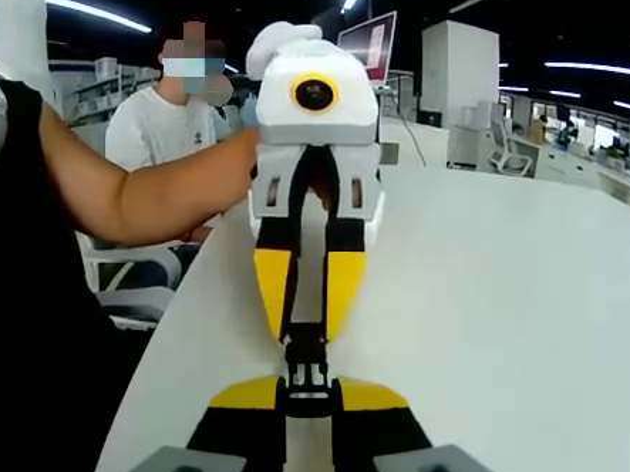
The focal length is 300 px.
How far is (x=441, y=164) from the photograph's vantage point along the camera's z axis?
199.8 centimetres

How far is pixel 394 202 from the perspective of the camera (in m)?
0.399

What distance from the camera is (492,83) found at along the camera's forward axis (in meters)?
3.733

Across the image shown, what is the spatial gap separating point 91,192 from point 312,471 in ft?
1.180

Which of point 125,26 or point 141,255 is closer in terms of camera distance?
point 141,255

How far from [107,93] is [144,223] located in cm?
571.6

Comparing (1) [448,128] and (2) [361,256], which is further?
(1) [448,128]

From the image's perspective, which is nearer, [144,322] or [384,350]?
[384,350]

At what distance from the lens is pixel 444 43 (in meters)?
3.659

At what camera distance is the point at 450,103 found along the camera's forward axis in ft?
12.945

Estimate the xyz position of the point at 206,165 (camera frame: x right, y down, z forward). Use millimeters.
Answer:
(-114, -76, 296)

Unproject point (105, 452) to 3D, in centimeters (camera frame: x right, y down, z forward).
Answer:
(-9.7, 10.0, 8.4)

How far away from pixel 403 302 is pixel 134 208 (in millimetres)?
304

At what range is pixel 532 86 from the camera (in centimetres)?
374.1

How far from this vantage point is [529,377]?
0.126m

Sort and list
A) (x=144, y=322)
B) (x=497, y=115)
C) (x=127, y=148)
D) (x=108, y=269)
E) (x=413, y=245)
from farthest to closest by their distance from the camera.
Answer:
(x=497, y=115)
(x=108, y=269)
(x=127, y=148)
(x=144, y=322)
(x=413, y=245)

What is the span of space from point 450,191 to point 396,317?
354mm

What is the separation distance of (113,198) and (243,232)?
174 mm

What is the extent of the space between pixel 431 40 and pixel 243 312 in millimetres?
5576

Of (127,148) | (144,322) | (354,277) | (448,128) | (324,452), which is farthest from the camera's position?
(448,128)

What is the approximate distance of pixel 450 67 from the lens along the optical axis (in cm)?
372.1

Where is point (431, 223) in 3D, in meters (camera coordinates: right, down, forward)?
(0.137, -0.015, 0.331)

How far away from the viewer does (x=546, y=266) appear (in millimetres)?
238
